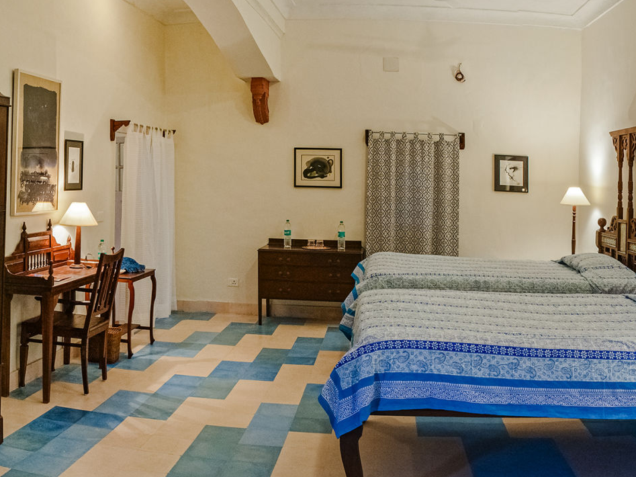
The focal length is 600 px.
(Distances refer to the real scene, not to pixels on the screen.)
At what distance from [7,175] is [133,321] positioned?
2345 millimetres

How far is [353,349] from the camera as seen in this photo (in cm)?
292

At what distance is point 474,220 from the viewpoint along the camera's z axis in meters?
6.43

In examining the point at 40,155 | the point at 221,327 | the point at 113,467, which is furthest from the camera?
the point at 221,327

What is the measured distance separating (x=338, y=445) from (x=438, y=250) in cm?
329

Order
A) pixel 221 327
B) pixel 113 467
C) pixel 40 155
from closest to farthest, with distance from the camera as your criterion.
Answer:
1. pixel 113 467
2. pixel 40 155
3. pixel 221 327

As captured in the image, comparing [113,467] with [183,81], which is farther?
[183,81]

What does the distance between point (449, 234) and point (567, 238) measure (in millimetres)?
1256

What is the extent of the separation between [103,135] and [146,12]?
5.20 ft

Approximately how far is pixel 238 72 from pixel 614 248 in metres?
3.92

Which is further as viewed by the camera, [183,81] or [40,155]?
[183,81]

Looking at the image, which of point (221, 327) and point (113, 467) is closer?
point (113, 467)

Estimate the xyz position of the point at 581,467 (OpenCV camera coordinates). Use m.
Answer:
(1.43, 1.24, 3.27)

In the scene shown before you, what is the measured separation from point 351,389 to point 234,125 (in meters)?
4.42

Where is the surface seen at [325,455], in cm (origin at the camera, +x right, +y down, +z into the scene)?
(4, 121, 336)

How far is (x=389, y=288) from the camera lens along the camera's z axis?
453cm

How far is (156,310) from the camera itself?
20.5ft

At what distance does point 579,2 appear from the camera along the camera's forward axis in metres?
5.53

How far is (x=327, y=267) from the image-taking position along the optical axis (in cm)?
619

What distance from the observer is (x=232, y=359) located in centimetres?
509

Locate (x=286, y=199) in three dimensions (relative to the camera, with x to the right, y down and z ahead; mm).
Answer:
(-352, -436, 6612)

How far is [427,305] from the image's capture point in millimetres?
3651

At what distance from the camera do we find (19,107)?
4250mm
